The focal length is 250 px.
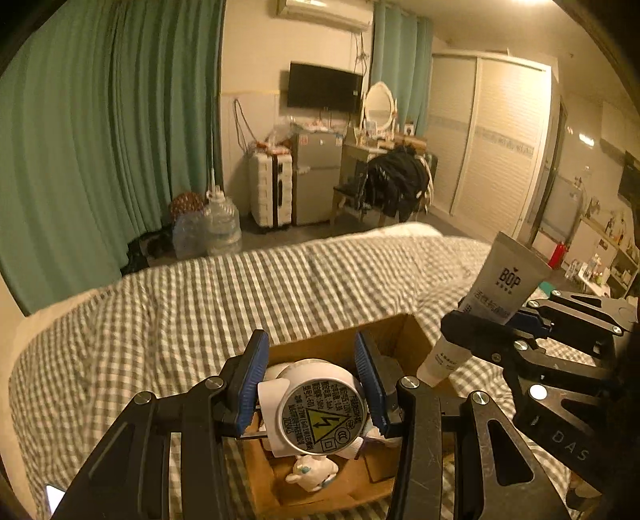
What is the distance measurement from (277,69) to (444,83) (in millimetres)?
1793

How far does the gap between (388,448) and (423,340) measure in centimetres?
14.4

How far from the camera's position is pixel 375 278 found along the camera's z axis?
45.4 cm

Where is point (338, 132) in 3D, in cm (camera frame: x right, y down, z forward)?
(21.3, -108.1, 167.1)

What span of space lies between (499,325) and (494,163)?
246.8 cm

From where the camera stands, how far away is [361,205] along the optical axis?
4.230 feet

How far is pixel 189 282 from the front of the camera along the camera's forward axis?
1.317 ft

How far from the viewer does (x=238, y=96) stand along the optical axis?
1.502m

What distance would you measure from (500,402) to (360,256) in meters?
0.381

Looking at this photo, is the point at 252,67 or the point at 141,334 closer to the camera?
the point at 141,334

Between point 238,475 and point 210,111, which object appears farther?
point 210,111

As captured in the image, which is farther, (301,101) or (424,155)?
(424,155)

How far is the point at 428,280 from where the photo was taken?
50.2 centimetres

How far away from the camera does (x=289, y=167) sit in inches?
63.43

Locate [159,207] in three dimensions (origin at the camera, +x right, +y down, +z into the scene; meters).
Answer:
(-1.311, -0.569, 1.784)

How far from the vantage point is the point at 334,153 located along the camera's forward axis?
5.729 ft

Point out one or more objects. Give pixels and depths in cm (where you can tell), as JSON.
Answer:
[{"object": "grey checked cover", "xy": [200, 304], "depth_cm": 37.0}, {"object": "wardrobe", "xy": [500, 139], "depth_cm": 148.0}, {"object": "suitcase", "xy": [269, 188], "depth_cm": 166.5}, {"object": "small fridge", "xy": [316, 175], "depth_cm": 178.0}, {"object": "open cardboard box", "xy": [340, 492]}, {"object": "small white figurine", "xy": [309, 471], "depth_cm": 18.0}]

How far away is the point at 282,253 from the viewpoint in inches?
19.42
